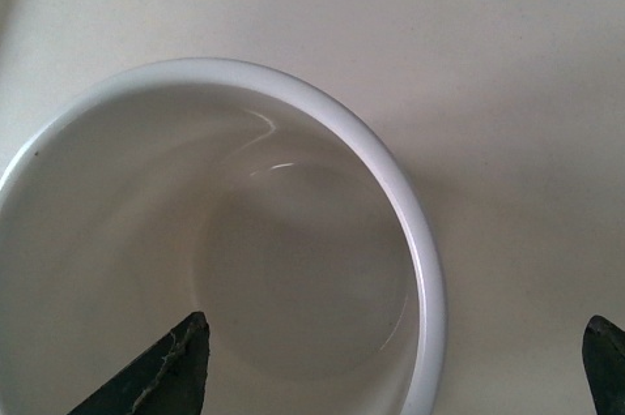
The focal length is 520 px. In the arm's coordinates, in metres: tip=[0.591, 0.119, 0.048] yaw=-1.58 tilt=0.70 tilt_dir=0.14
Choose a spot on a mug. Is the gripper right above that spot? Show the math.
Mug: pixel (213, 187)
Spot straight below the gripper: (404, 318)
Error right in the image ≈ -0.063 m
Error up in the image ≈ 0.042 m
Image right, in the arm's axes = (cos(yaw), sin(yaw)) = (cos(-1.58), sin(-1.58)) = (-0.009, -1.000)
Image up, in the arm's axes = (-sin(yaw), cos(yaw)) = (1.000, -0.009)
Move = error right * image right + error up * image up = -0.063 * (-0.009, -1.000) + 0.042 * (1.000, -0.009) = (0.043, 0.063) m
New position = tip + move = (0.591, 0.119) + (0.043, 0.063) = (0.634, 0.182) m
Distance to move = sqrt(0.043^2 + 0.063^2) = 0.076 m
Lined up (within 0.02 m)? 0.076 >= 0.02, so no
